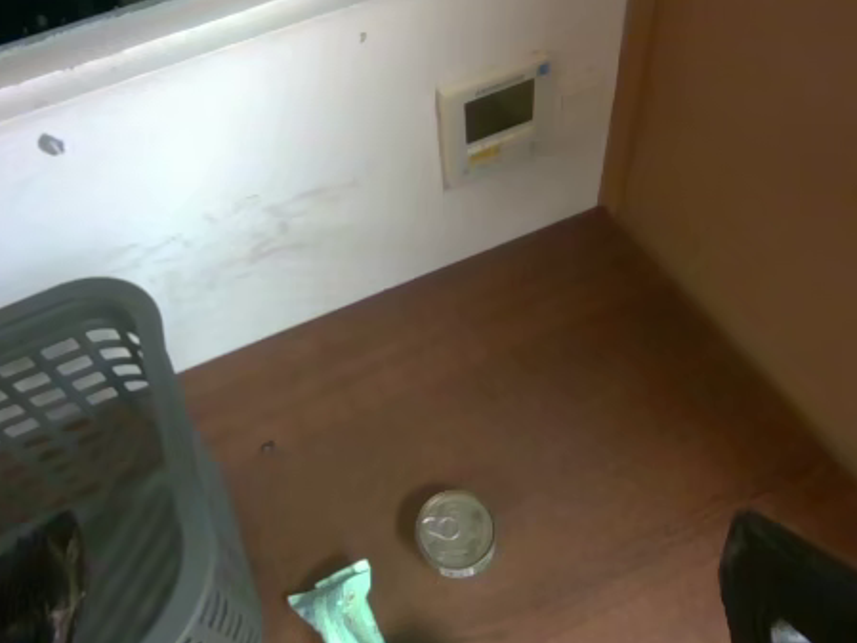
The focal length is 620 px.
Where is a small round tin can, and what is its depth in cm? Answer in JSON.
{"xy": [455, 533], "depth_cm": 58.1}
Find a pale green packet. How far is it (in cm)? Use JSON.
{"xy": [334, 609], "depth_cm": 53.3}
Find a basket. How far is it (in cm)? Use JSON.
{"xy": [14, 428], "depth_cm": 53.4}
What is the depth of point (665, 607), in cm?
55.2
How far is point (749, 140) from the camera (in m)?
0.584
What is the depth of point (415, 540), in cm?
60.9
